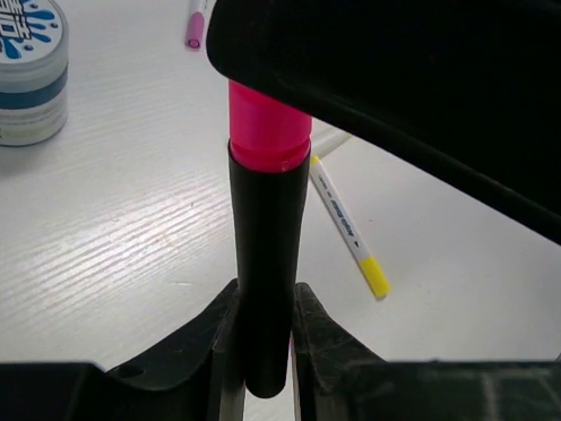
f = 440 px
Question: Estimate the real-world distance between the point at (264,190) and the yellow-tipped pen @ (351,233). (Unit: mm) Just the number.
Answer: 259

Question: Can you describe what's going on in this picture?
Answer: A black gripper reaches over a pale tabletop, with a black and bright pink cylindrical object upright between its fingers. A white marker with yellow ends lies on the table, and part of another marker with a pink end shows at the top. A round container with a blue splash design sits in the upper left corner, and a large dark shape covers the upper right.

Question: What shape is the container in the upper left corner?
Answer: A short cylinder

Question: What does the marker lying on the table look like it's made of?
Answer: Plastic

